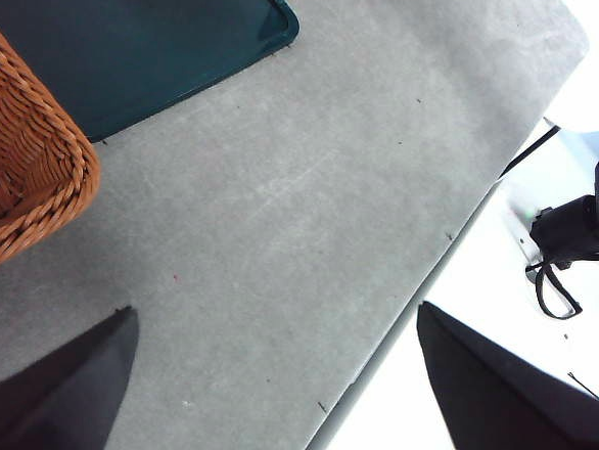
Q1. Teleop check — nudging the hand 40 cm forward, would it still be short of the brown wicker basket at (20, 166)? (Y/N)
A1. N

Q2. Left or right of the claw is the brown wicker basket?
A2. left

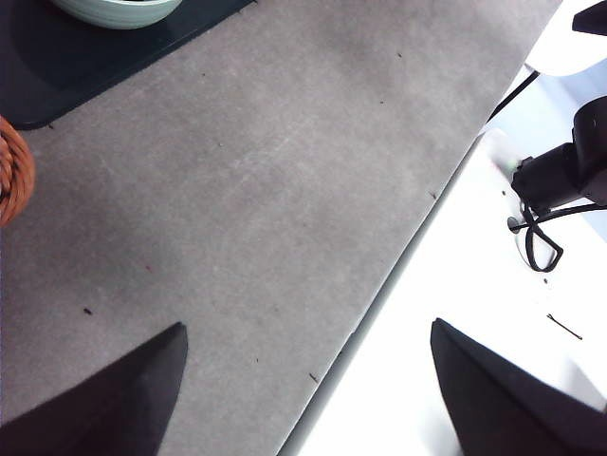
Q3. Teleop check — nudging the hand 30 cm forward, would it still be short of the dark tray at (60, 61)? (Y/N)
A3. N

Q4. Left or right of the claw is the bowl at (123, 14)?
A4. left

